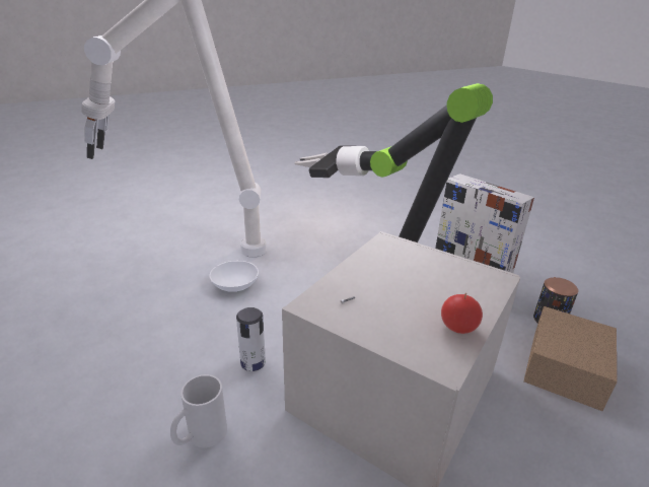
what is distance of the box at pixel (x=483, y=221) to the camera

About 42.0 in

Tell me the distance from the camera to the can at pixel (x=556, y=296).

About 39.8 in

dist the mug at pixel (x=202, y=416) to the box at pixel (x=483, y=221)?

About 30.1 in

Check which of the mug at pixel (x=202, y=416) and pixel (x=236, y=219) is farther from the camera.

Pixel (x=236, y=219)

